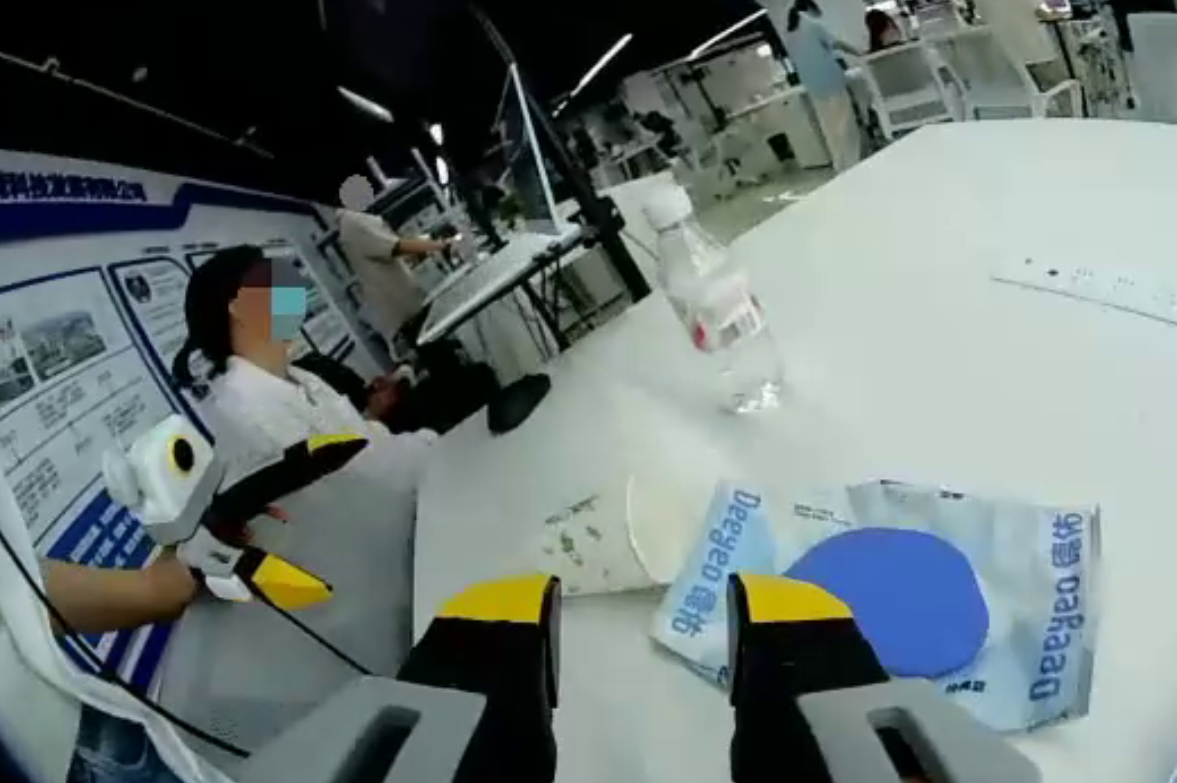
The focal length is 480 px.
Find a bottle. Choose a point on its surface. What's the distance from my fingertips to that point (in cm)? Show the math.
Where the fingertips would meet: pixel (672, 555), depth ≈ 12.8 cm
Bottle: pixel (707, 290), depth ≈ 31.3 cm
Ahead = object depth - fingertip depth = 31.3 - 12.8 = 18.5 cm
Right of the fingertips ≈ 3.8 cm
Down from the fingertips ≈ -10.2 cm
Distance = sqrt(ahead^2 + right^2 + down^2) = sqrt(18.5^2 + 3.8^2 + (-10.2)^2) = 21.5 cm
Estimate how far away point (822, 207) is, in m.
0.69
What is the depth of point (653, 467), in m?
0.37
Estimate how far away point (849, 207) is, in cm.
62.9
